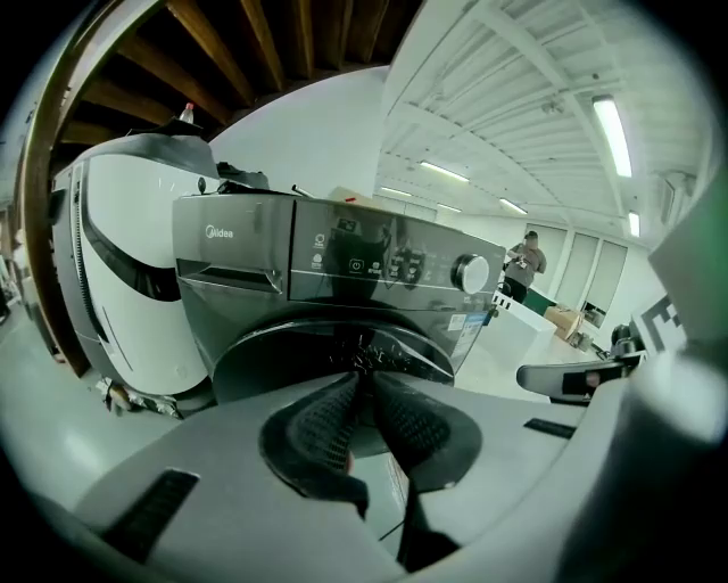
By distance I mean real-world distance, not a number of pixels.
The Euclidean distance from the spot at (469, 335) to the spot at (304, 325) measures 0.34 m.
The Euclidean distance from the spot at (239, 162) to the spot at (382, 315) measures 2.00 m.
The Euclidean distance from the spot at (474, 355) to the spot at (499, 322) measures 0.59 m.
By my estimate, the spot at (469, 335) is 0.34 m from the camera.
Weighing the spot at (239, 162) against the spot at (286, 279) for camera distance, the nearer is the spot at (286, 279).
